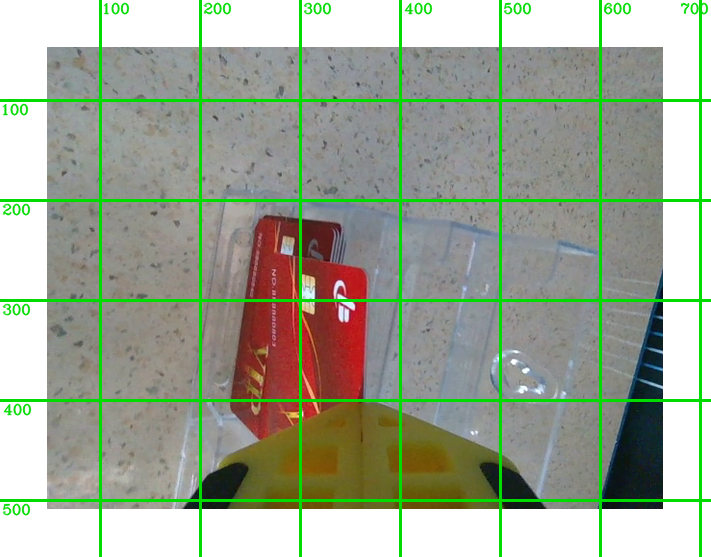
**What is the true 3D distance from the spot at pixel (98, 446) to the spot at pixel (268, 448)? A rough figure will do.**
About 12 cm.

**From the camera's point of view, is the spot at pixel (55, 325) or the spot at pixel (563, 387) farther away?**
The spot at pixel (563, 387).

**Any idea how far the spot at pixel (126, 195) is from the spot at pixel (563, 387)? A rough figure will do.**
About 35 cm.

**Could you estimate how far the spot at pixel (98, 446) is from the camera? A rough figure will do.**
About 15 cm.

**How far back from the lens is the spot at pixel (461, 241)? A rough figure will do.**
About 23 cm.

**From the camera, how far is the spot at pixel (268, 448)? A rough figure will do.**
About 7 cm.

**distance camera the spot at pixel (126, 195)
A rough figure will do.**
About 14 cm.

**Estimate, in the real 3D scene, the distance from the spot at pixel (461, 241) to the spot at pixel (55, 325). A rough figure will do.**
About 20 cm.

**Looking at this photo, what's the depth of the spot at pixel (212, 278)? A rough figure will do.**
About 16 cm.

